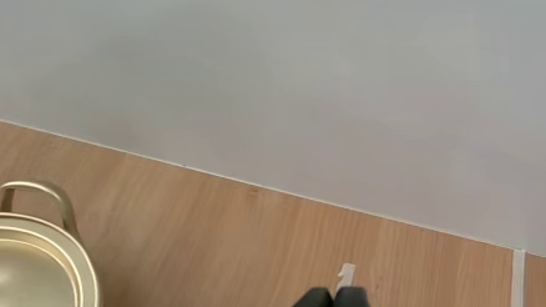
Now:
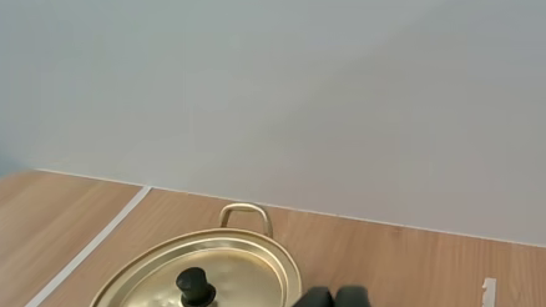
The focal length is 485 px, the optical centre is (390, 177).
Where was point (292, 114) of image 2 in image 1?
[102, 54]
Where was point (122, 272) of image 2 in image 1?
out of view
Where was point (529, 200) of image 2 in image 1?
[402, 183]
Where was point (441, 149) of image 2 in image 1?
[300, 121]
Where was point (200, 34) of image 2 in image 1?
out of view
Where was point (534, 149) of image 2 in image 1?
[409, 137]
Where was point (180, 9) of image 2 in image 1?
out of view
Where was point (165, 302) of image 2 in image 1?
out of view
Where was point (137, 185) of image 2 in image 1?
out of view
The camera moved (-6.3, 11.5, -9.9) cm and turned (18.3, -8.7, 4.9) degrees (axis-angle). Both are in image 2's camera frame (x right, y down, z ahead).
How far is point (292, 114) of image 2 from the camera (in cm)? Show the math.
In image 1: (102, 54)
Lens distortion: small
With the camera's turn undone = (102, 54) rotated by (-18.3, 8.7, -4.9) degrees = (197, 234)
Disparity in y = 234 - 114 = 120 px
Pixels from centre = 234 - 177 = 57 px
Depth = (focal length × move down - pixels from centre × move ahead) / disparity = (485 × 11.5 - 57 × (-9.9)) / 120 = (5577.5 - (-564.3)) / 120 = 6141.8 / 120 = 51.2 cm
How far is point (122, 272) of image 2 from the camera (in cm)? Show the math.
In image 1: out of view, so can't triangulate
Depth ≈ 42.0 cm
